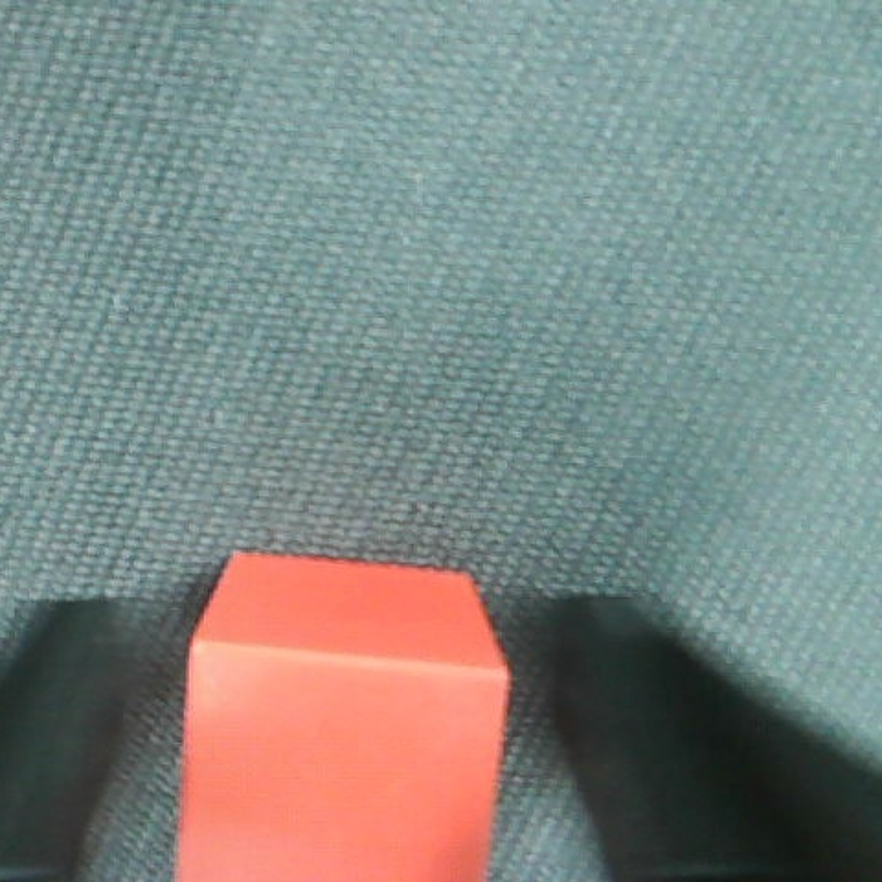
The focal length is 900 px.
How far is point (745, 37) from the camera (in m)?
0.120
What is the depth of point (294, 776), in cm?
9.2
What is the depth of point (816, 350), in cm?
12.5
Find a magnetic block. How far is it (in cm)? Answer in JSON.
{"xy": [348, 684], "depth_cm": 9.1}
